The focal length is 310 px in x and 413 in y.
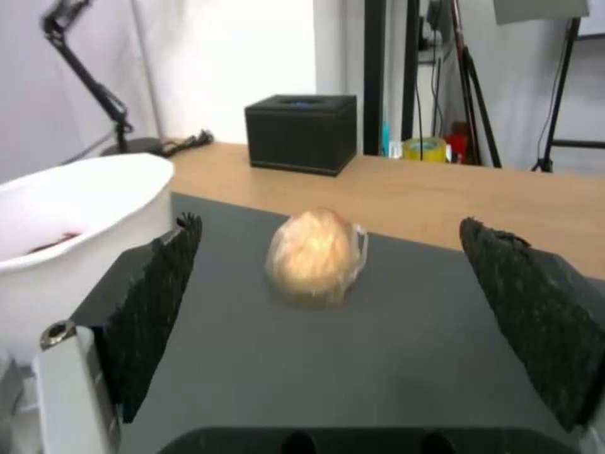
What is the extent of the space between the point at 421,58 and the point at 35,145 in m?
1.610

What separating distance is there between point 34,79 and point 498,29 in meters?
2.708

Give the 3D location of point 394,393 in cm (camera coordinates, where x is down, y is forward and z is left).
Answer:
(9.7, 24.0, -7.1)

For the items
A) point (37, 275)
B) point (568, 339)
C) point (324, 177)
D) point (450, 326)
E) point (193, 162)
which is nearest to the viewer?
point (568, 339)

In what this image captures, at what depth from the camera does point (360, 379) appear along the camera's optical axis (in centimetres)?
25.2

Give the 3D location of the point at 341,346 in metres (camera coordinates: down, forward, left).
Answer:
(0.080, 0.279, -0.035)

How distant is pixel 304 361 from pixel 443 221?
0.266 m

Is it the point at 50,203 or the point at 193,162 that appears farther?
the point at 193,162

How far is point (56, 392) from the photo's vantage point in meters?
0.059

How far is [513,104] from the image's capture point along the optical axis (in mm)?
2341

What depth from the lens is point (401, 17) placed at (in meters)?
1.212

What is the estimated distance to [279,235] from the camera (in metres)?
0.325

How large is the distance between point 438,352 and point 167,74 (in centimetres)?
86.9

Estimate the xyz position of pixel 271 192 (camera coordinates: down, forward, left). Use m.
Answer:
(-0.049, 0.550, 0.057)

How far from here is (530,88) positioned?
2.260 metres

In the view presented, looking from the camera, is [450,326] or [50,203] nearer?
[450,326]

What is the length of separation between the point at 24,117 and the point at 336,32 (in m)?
0.940

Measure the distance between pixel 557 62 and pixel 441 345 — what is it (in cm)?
267.6

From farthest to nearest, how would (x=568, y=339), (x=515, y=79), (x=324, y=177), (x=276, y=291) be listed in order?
1. (x=515, y=79)
2. (x=324, y=177)
3. (x=276, y=291)
4. (x=568, y=339)

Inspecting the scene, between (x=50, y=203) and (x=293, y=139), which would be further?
(x=293, y=139)

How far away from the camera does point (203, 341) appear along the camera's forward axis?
0.298 meters

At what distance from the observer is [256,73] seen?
0.730 meters

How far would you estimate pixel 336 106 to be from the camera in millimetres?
556
